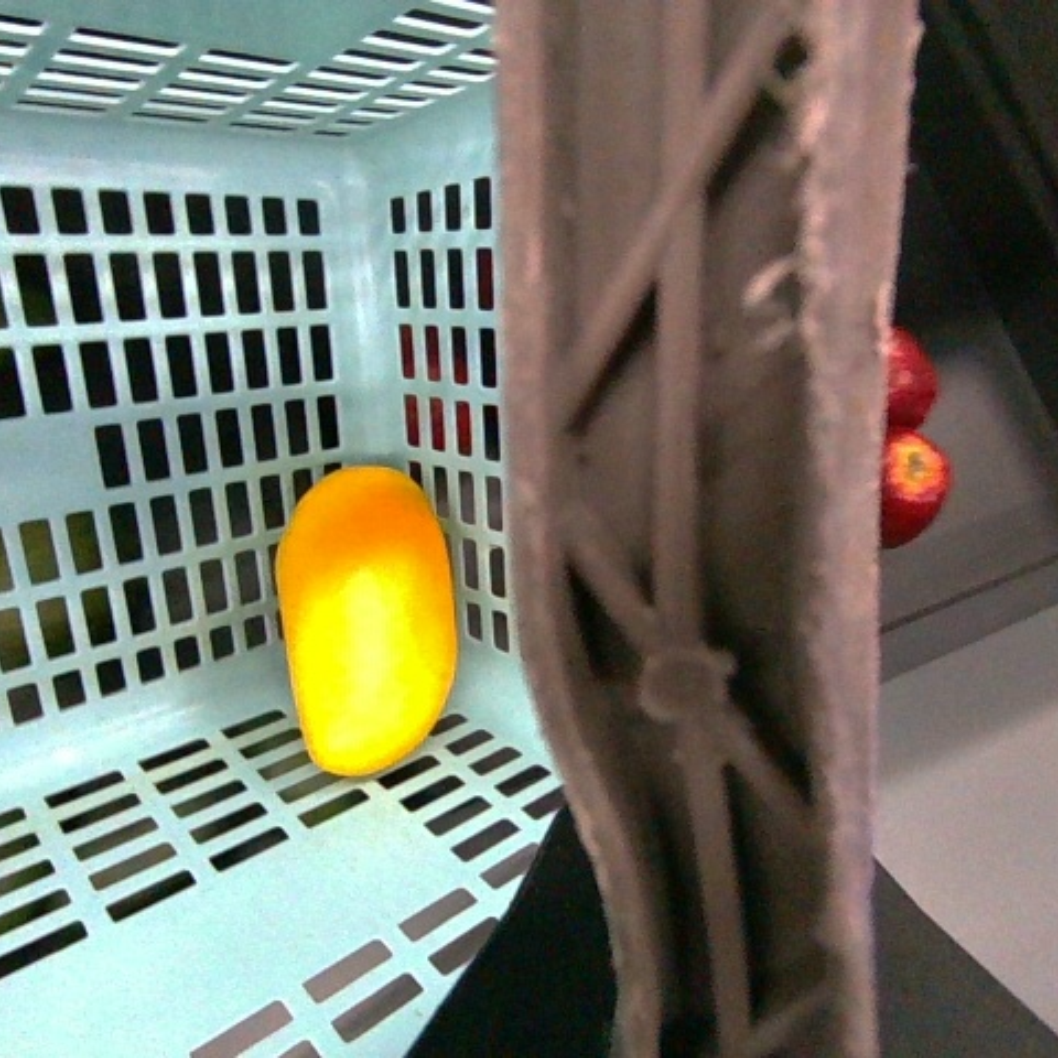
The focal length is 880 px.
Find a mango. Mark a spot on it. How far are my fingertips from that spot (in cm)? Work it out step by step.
Where the fingertips would meet: at (667, 700), depth ~ 10.2 cm
Mango: at (364, 624), depth ~ 29.3 cm
Ahead = object depth - fingertip depth = 29.3 - 10.2 = 19.1 cm
Right of the fingertips ~ -8.1 cm
Down from the fingertips ~ 1.0 cm
Total distance = sqrt(ahead**2 + right**2 + down**2) = sqrt(19.1**2 + (-8.1)**2 + 1.0**2) = 20.8 cm
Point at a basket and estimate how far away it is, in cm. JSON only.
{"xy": [98, 331], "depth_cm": 27.8}
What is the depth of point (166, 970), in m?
0.233
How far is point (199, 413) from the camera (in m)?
0.301
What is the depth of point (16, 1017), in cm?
22.1
